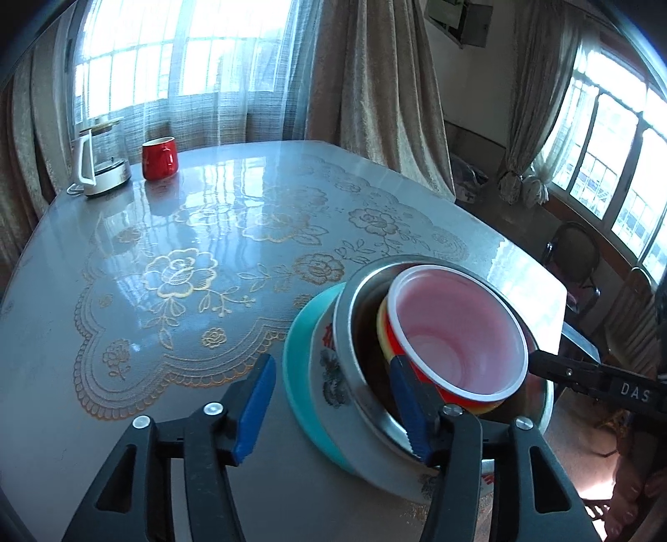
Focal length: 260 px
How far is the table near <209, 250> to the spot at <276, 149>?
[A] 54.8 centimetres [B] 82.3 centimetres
[A]
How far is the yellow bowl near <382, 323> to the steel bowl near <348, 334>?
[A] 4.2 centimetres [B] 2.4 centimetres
[B]
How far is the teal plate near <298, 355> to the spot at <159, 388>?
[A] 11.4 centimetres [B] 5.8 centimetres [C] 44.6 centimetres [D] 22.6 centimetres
[A]
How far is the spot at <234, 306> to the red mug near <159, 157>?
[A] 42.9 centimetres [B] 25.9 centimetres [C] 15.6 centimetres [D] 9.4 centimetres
[A]
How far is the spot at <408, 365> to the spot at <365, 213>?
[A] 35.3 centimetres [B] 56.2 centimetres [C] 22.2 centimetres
[A]
